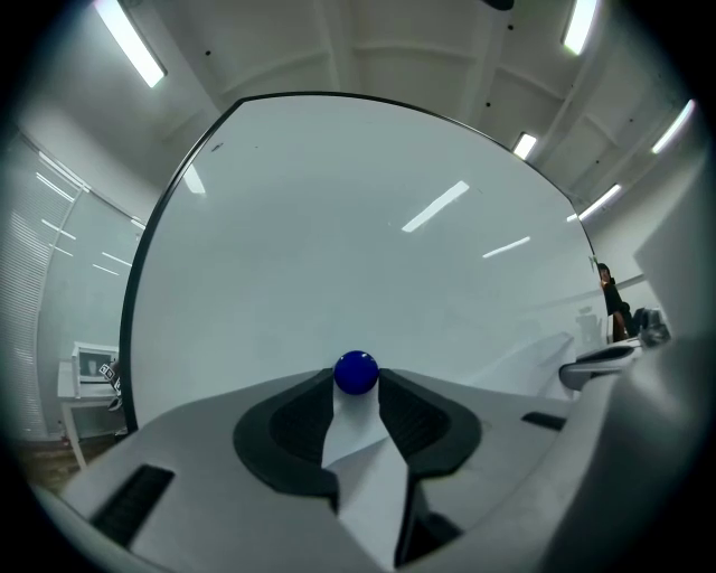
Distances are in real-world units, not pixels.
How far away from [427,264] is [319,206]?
0.375ft

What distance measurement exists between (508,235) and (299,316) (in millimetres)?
273

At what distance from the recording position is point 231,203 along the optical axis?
0.137 meters

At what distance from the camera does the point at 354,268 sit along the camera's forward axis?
13.6 cm

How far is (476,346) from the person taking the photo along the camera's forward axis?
129 millimetres

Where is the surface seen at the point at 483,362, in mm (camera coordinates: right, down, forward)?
(115, 70, 125)

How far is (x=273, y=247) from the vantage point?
0.430 feet

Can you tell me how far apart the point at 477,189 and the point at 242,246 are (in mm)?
304

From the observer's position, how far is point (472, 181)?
20.2cm

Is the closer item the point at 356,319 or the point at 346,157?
the point at 356,319

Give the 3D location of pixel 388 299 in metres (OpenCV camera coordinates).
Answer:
(0.024, 0.011, 0.132)

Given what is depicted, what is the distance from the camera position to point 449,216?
0.169 metres

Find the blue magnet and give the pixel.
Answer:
(355, 373)

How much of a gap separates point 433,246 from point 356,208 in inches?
3.26

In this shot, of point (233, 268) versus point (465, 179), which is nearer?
point (233, 268)

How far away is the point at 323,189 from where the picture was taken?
155 mm

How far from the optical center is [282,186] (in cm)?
15.0

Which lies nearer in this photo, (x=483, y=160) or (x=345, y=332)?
(x=345, y=332)
